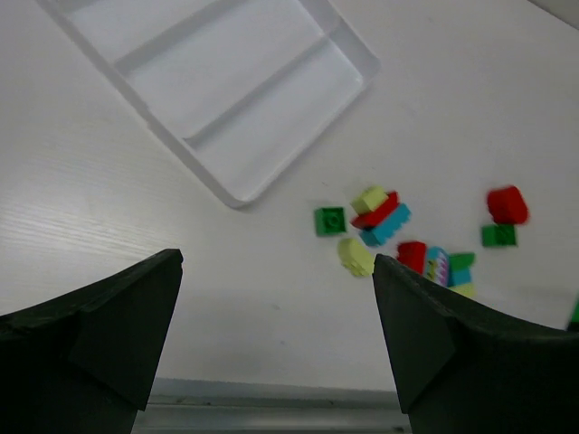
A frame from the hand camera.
Estimate the distance that separates point (548, 131) and point (17, 265). Report lengths in mm. Roughly is fine. Use a full sentence.
A straight line from point (548, 131) to point (17, 265) would be 794mm long.
How far does point (365, 391) lie from the point of view of this shot in mm? Roughly is fine. Tell me briefly.
In camera coordinates, point (365, 391) has a depth of 429mm.
From the camera, how far is point (473, 198) in mm? Roughly is fine. Tell me briefly.
The depth of point (473, 198) is 534mm.
How much distance separates the camera from point (218, 28) in mm? Roughly is fine. Tell me briefly.
Judging by eye, point (218, 28) is 415mm from the camera.
